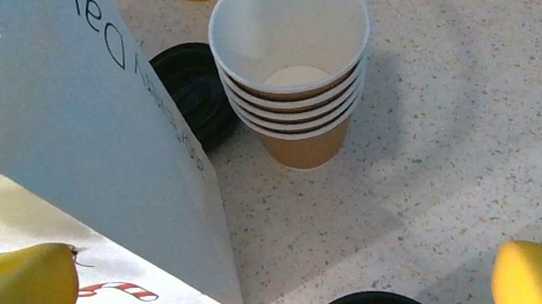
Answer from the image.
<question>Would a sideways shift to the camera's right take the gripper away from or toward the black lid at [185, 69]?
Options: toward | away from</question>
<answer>away from</answer>
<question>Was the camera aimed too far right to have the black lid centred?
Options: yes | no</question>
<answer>yes</answer>
